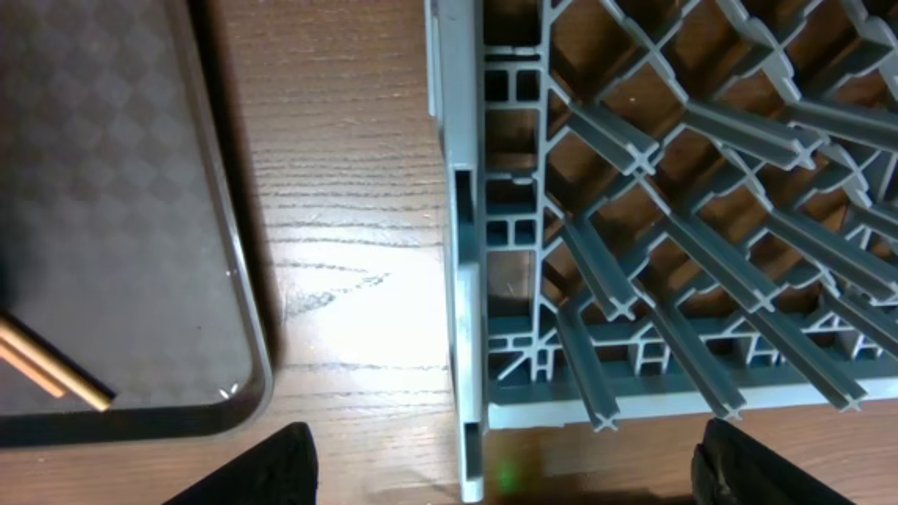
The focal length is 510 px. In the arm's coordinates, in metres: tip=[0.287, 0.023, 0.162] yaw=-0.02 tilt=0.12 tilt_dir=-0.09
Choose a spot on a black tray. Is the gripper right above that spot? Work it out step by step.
Black tray: pixel (123, 273)
Spot straight below the gripper: (470, 291)
Gap right in the picture ~ -0.166 m
Gap up in the picture ~ -0.031 m (as if seen from straight overhead; perspective puts the point's pixel above the landing spot)
Picture right, in the arm's axes = (cos(yaw), sin(yaw)) = (cos(-0.02), sin(-0.02)) = (1.000, -0.020)
Picture up, in the arm's axes = (-sin(yaw), cos(yaw)) = (0.020, 1.000)
Move = gap right * picture right + gap up * picture up = -0.166 * (1.000, -0.020) + (-0.031) * (0.020, 1.000) = (-0.167, -0.028) m
Goal = tip + move = (0.287, 0.023) + (-0.167, -0.028) = (0.120, -0.005) m
Distance to move = sqrt((-0.167)**2 + (-0.028)**2) = 0.169 m
Lined up (within 0.02 m)? 0.169 >= 0.02, so no
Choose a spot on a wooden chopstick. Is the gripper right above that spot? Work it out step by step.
Wooden chopstick: pixel (22, 344)
Spot straight below the gripper: (470, 291)
Gap right in the picture ~ -0.227 m
Gap up in the picture ~ -0.069 m
Picture right, in the arm's axes = (cos(yaw), sin(yaw)) = (cos(-0.02), sin(-0.02)) = (1.000, -0.020)
Picture up, in the arm's axes = (-sin(yaw), cos(yaw)) = (0.020, 1.000)
Move = gap right * picture right + gap up * picture up = -0.227 * (1.000, -0.020) + (-0.069) * (0.020, 1.000) = (-0.228, -0.064) m
Goal = tip + move = (0.287, 0.023) + (-0.228, -0.064) = (0.059, -0.041) m
Distance to move = sqrt((-0.228)**2 + (-0.064)**2) = 0.237 m
Lined up (within 0.02 m)? 0.237 >= 0.02, so no
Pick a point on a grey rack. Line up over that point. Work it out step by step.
Grey rack: pixel (895, 337)
Spot straight below the gripper: (470, 291)
Gap right in the picture ~ 0.211 m
Gap up in the picture ~ -0.059 m
Picture right, in the arm's axes = (cos(yaw), sin(yaw)) = (cos(-0.02), sin(-0.02)) = (1.000, -0.020)
Picture up, in the arm's axes = (-sin(yaw), cos(yaw)) = (0.020, 1.000)
Move = gap right * picture right + gap up * picture up = 0.211 * (1.000, -0.020) + (-0.059) * (0.020, 1.000) = (0.210, -0.063) m
Goal = tip + move = (0.287, 0.023) + (0.210, -0.063) = (0.497, -0.040) m
Distance to move = sqrt(0.210**2 + (-0.063)**2) = 0.219 m
Lined up before moving (within 0.02 m)? 0.219 >= 0.02, so no
